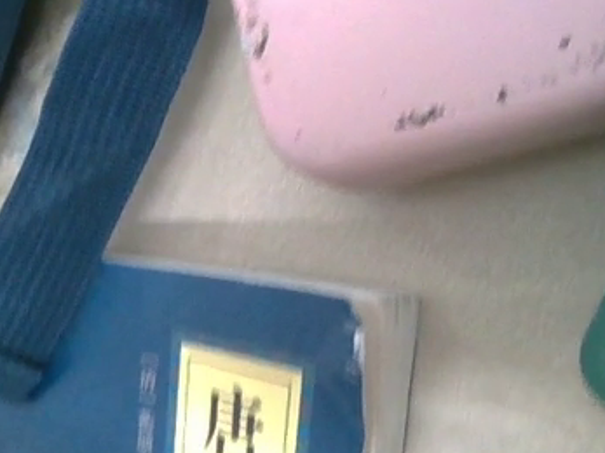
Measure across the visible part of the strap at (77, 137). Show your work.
Actual size ≈ 2.5 cm
Edges: (38, 123), (144, 163)
Apparent size = √((144 − 38)² + (163 − 123)²) = 113 px
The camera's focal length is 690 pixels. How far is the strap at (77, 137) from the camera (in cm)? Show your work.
Distance = focal length × actual size ÷ apparent size = 690 × 2.5 ÷ 113 = 15.3 cm
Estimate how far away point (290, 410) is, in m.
0.13
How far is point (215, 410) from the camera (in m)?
0.14
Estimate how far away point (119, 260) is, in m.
0.15
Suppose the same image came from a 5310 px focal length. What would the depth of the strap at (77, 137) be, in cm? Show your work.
Distance = focal length × actual size ÷ apparent size = 5310 × 2.5 ÷ 113 = 117.5 cm
